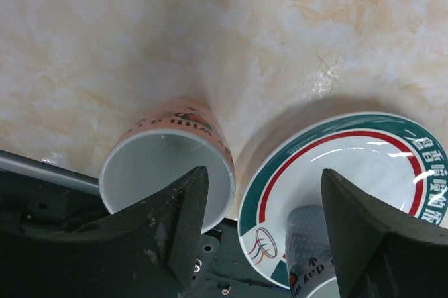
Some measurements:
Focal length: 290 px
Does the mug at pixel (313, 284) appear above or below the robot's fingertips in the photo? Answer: The mug at pixel (313, 284) appears below the robot's fingertips in the photo.
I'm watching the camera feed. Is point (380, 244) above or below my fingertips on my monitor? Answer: In the photo, point (380, 244) is below the fingertips.
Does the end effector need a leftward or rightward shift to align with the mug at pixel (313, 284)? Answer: Confirmed: right.
